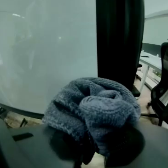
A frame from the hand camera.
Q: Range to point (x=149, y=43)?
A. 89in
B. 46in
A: B
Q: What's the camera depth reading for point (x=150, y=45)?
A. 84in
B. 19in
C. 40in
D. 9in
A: C
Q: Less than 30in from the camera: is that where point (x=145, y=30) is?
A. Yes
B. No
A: B
